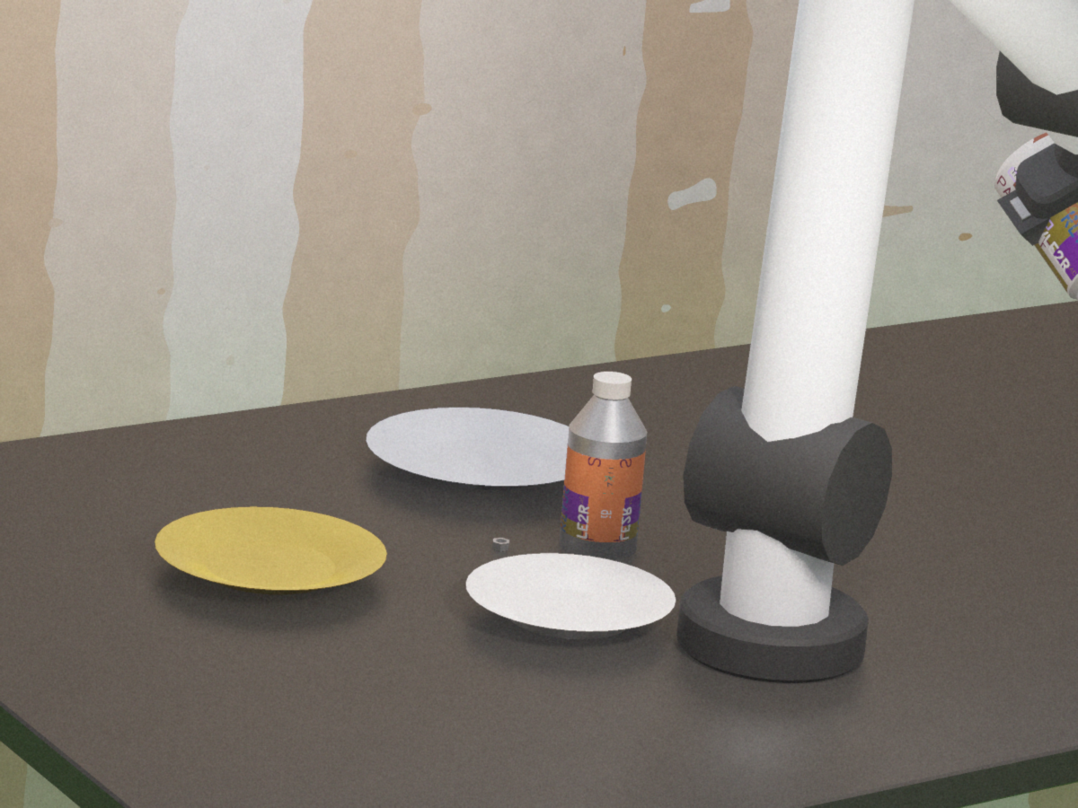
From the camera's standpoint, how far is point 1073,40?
296.8 cm

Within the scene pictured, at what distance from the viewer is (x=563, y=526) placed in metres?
3.163

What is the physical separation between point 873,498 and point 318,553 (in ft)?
1.482

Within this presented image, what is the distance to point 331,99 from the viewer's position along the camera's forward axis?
11.618ft

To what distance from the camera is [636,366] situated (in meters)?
3.635

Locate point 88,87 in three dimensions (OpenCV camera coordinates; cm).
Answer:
(-38.7, -27.2, 339.9)

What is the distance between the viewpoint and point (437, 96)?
11.827ft

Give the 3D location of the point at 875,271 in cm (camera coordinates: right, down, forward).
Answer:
(33.7, -13.3, 396.7)

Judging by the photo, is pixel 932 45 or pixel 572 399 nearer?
pixel 572 399

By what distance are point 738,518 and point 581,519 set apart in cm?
24.4

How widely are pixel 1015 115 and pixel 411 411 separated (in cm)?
63.4

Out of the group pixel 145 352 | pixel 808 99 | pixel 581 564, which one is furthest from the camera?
pixel 145 352

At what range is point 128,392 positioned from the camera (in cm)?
351.7

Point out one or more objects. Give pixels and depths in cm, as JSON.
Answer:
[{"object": "bottle", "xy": [604, 473], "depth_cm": 312.8}]

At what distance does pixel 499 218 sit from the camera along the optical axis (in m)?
3.686

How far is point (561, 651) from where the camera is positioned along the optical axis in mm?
2961

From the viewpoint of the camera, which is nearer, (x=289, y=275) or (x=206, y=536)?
(x=206, y=536)

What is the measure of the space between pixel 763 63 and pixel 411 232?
1.344ft
